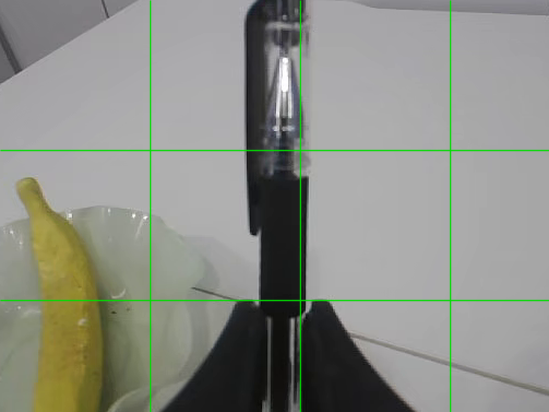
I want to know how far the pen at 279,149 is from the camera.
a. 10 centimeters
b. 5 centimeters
a
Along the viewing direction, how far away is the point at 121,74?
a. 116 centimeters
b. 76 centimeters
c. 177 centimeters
b
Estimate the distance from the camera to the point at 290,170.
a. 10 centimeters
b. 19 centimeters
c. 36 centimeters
a
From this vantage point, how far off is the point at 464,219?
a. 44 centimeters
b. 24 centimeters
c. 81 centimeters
a
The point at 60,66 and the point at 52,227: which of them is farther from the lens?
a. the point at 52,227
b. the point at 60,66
b
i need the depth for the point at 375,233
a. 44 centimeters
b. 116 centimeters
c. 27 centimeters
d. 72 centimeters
a
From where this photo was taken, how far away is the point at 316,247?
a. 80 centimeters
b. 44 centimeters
b
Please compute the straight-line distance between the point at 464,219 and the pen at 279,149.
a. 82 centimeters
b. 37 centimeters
b
